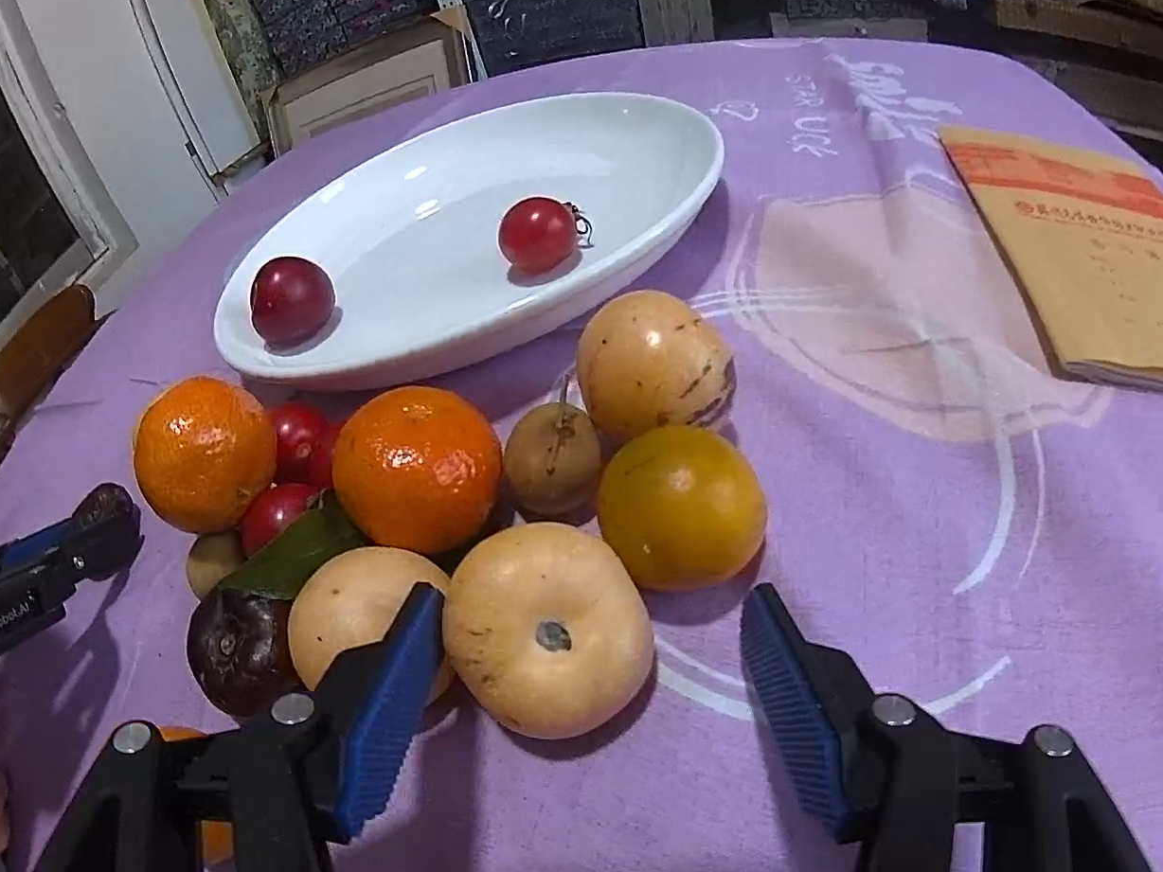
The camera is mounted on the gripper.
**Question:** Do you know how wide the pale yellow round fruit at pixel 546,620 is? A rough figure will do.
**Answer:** Around 4 cm, I'd say.

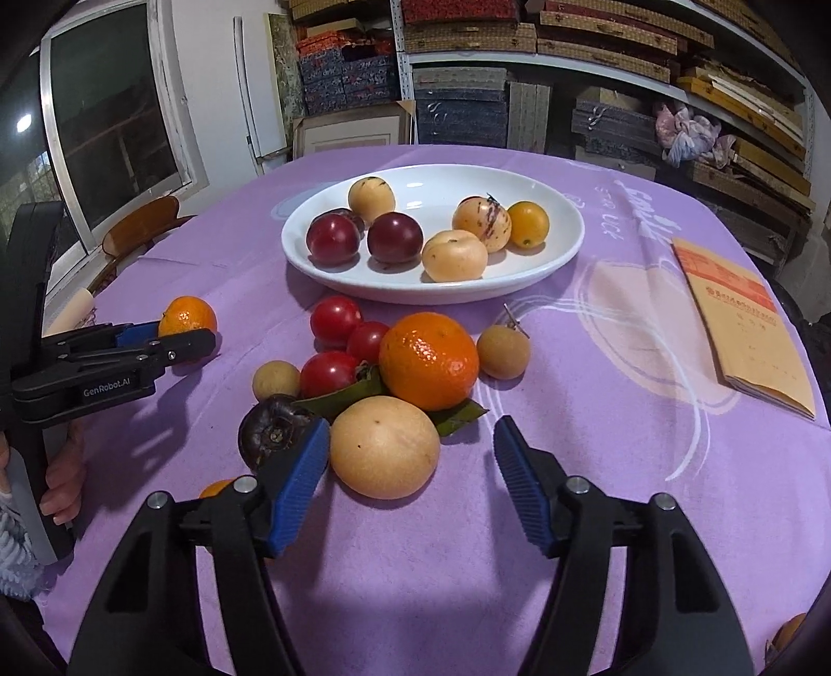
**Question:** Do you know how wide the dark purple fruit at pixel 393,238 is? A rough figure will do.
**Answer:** Around 4 cm, I'd say.

